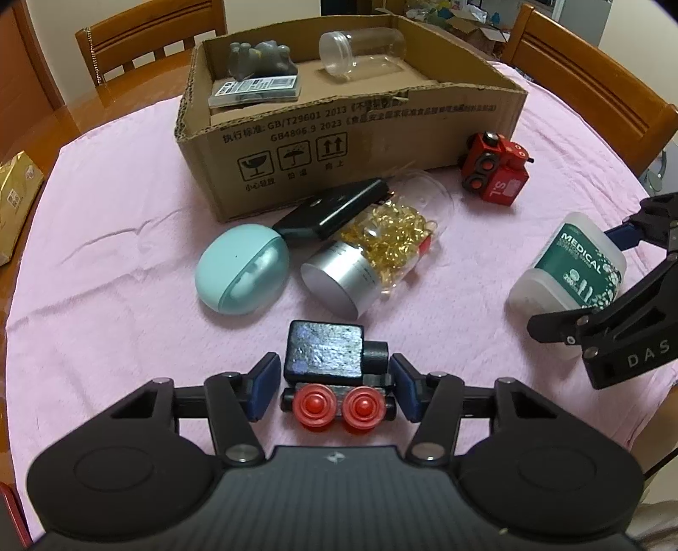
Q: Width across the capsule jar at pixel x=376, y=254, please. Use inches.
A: 1.6 in.
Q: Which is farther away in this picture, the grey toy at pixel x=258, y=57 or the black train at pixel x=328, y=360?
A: The grey toy.
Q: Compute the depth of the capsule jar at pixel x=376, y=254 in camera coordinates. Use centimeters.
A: 15.6 cm.
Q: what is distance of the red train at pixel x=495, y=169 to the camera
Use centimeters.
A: 19.7 cm.
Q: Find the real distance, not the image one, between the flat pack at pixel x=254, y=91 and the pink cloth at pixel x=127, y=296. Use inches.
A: 8.4 in.
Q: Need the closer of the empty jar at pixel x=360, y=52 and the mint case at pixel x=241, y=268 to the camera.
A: The mint case.
